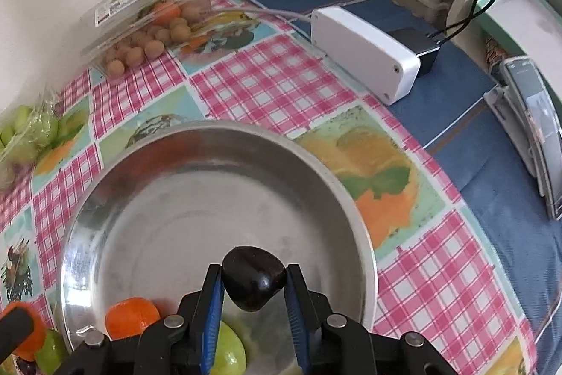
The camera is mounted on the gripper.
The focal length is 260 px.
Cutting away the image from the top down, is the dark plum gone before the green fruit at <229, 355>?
yes

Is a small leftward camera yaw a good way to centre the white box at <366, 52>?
no

